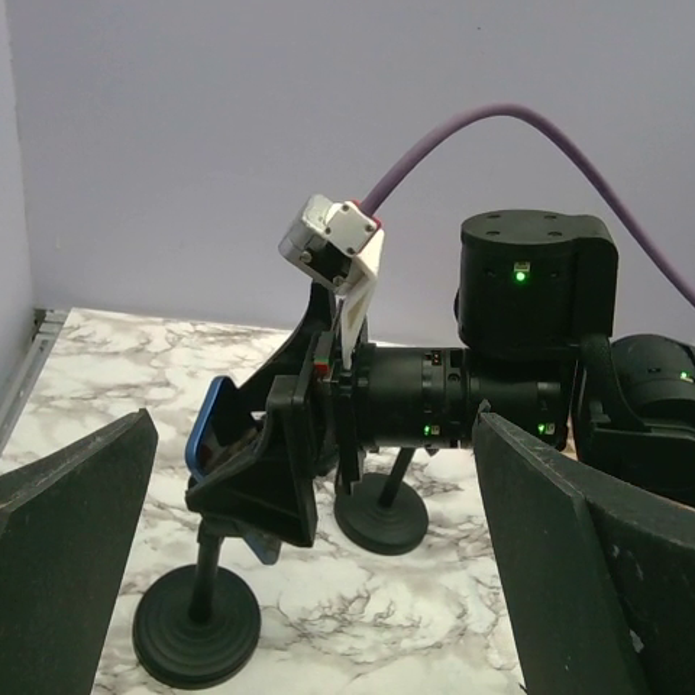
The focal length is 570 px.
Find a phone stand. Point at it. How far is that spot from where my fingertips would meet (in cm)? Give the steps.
Where the fingertips would meet: pixel (312, 426), depth ≈ 14.9 cm
Phone stand: pixel (199, 618), depth ≈ 49.7 cm
Forward = object depth - fingertip depth = 49.7 - 14.9 = 34.8 cm
Right of the fingertips ≈ -11.5 cm
Down from the fingertips ≈ 21.5 cm
Distance = sqrt(forward^2 + right^2 + down^2) = sqrt(34.8^2 + (-11.5)^2 + 21.5^2) = 42.5 cm
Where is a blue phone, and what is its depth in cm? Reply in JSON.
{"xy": [225, 427], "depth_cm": 37.2}
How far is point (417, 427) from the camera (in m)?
0.297
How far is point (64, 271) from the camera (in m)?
0.853
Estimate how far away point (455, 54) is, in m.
0.753
